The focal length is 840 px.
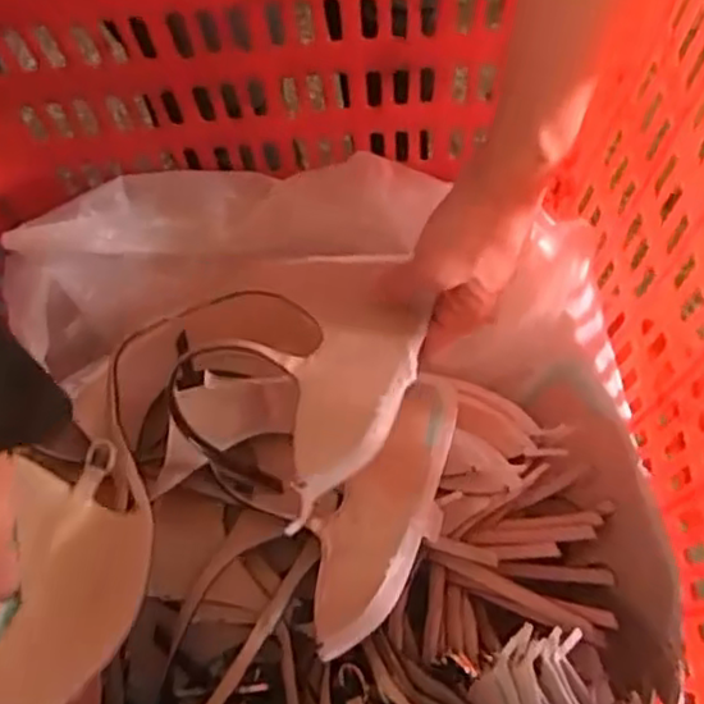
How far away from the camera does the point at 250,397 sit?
557 mm

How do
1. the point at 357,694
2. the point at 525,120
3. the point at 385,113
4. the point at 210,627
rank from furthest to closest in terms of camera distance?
1. the point at 385,113
2. the point at 210,627
3. the point at 357,694
4. the point at 525,120

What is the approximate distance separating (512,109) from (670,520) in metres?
0.241

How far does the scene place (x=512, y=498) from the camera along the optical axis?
0.519 m

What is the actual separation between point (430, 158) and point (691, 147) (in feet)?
0.739

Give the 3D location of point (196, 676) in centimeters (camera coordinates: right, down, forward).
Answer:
(-8.9, 18.5, 48.0)

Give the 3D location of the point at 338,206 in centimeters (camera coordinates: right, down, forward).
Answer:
(-0.9, -9.8, 57.4)

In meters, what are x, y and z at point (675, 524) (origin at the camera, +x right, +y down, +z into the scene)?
(0.178, 0.095, 0.456)

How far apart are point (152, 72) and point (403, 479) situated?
287mm

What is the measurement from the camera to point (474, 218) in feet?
1.344

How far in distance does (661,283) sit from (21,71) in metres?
0.381

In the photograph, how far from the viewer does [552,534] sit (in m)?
0.487

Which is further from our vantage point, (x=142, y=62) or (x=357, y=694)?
(x=142, y=62)

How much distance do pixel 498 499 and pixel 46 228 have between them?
33.3cm

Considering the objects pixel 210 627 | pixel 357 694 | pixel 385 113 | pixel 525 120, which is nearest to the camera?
pixel 525 120

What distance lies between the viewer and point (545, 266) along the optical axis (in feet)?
1.711

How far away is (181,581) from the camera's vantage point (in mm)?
494

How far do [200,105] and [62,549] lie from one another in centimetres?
28.4

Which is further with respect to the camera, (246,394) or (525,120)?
(246,394)

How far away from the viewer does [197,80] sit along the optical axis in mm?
521

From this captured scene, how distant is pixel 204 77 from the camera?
1.702 ft

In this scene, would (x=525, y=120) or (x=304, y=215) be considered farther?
(x=304, y=215)

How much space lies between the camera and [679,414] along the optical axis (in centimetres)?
42.6
